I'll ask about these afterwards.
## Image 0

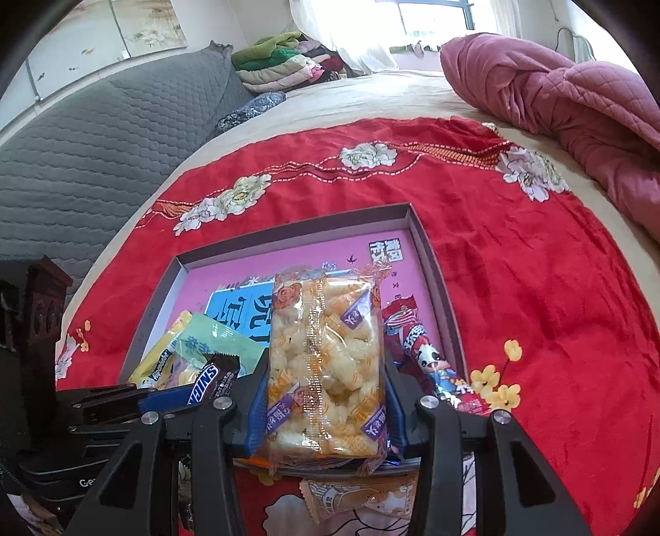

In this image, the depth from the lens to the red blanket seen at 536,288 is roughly 0.165 metres.
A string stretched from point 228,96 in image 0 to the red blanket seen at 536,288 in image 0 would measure 1.624 metres.
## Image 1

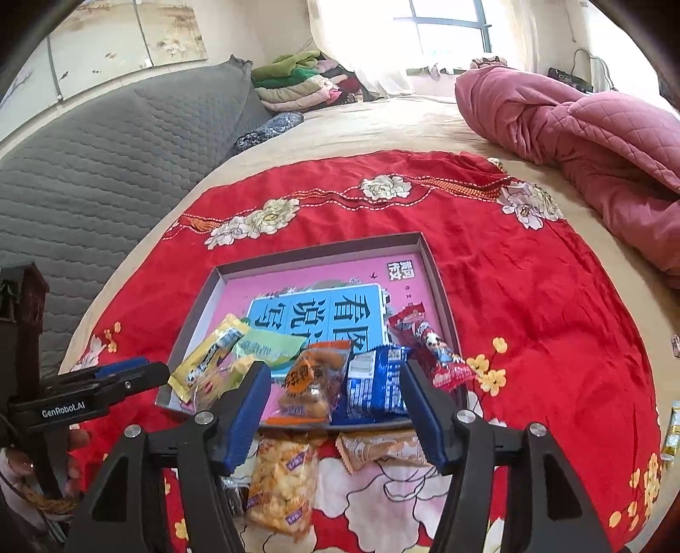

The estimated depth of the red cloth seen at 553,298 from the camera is 0.225 metres.
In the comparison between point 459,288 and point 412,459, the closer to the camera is point 412,459.
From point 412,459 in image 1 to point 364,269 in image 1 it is 0.229 metres.
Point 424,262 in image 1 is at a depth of 0.306 metres.
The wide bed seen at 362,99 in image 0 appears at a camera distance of 0.678 metres.
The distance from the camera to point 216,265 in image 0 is 0.300 metres.
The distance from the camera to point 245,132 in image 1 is 1.196 metres.
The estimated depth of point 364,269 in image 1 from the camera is 0.327 metres.
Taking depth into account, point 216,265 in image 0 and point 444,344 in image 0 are 0.270 metres apart.
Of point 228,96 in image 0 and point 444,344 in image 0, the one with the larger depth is point 228,96 in image 0.
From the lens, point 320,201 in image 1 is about 0.463 metres away.
